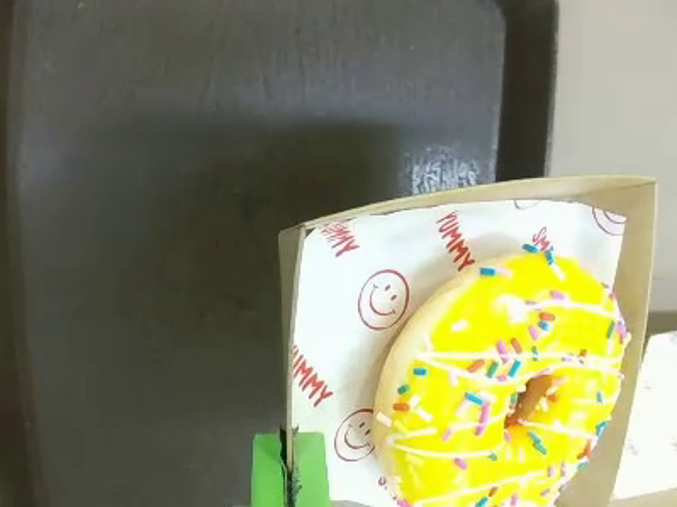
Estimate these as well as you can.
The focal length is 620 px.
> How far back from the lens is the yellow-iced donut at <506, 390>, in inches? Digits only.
6.9
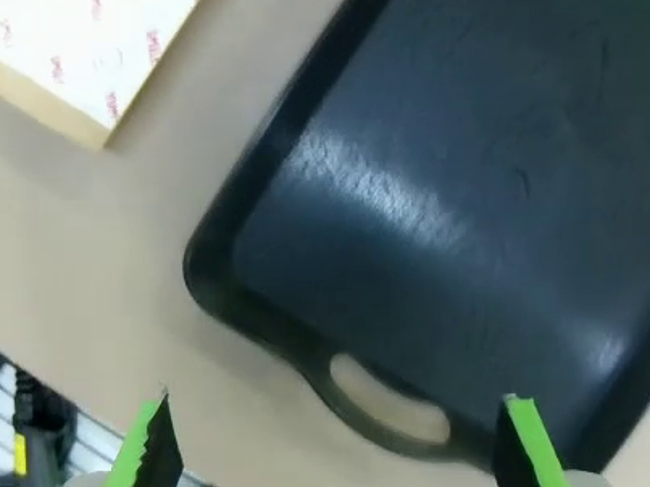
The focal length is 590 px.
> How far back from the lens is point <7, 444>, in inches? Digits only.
19.2
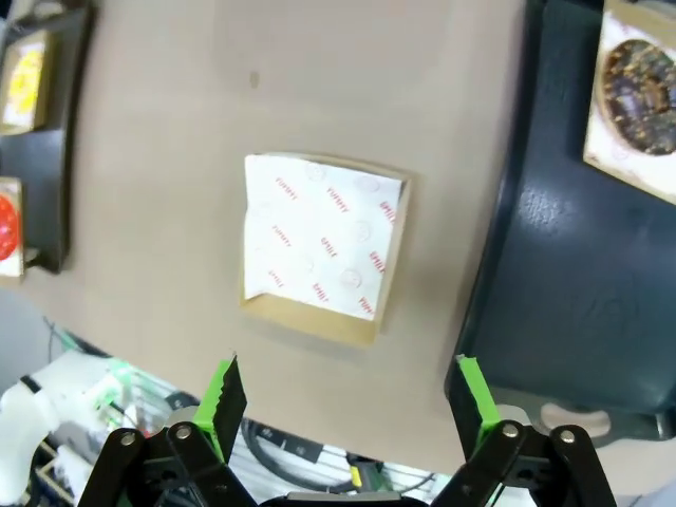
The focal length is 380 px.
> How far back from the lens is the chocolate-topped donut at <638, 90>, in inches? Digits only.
7.6
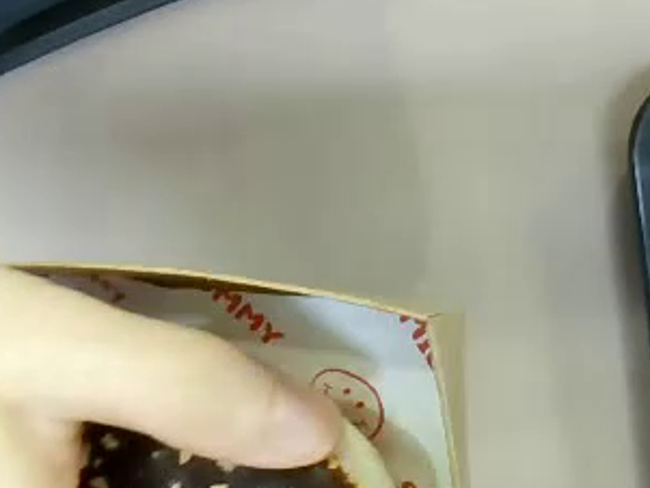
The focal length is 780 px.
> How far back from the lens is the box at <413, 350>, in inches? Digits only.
5.7
